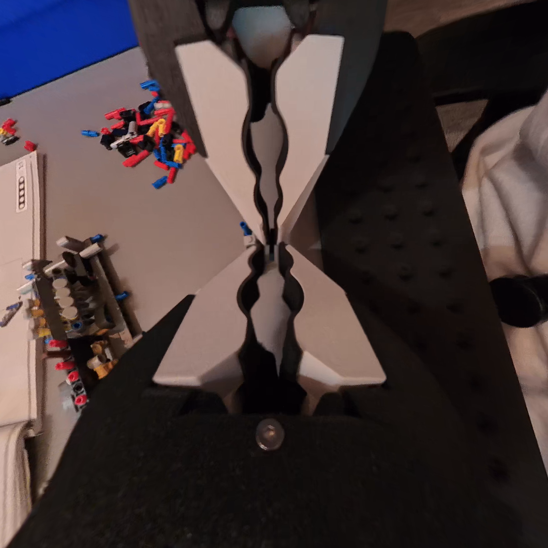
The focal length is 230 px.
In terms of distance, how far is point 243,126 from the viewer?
105 mm

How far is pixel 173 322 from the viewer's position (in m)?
0.082

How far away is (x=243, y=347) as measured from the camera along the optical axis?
0.073 m

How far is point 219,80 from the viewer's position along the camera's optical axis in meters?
0.094

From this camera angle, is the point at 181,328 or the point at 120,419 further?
the point at 181,328

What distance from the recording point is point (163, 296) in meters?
0.191

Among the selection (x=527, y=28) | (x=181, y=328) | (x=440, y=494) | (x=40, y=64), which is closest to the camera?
(x=440, y=494)

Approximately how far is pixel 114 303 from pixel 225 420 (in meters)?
0.181

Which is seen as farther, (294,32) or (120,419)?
(294,32)

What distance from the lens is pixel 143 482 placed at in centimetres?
4.3

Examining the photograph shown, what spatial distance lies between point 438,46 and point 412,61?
0.083m

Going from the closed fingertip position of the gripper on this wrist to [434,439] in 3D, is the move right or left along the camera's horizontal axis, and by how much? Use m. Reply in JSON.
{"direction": "right", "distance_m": 0.037}

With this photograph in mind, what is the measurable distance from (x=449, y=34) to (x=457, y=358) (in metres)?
0.311

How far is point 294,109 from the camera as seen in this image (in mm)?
100

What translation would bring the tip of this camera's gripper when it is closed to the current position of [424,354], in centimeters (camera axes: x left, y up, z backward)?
(-9.0, -6.2, 1.5)

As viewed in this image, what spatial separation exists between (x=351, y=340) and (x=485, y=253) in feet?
0.530

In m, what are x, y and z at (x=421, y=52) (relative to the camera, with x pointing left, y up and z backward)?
(-0.147, 0.222, -0.230)

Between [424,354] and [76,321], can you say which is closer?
[424,354]

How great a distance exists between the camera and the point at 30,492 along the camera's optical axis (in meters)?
0.167

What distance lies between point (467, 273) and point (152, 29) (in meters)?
0.199

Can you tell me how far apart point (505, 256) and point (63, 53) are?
46.6 centimetres

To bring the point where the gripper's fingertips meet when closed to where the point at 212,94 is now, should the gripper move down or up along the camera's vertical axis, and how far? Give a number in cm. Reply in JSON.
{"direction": "up", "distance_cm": 6.1}

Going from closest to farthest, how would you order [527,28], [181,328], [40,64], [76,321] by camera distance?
[181,328] → [76,321] → [527,28] → [40,64]

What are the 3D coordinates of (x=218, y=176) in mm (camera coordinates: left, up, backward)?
(29, 51, -121)

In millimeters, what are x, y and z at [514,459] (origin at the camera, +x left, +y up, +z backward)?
(-125, -97, -120)

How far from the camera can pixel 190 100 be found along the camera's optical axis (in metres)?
0.099

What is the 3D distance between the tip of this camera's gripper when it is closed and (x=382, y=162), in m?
0.107
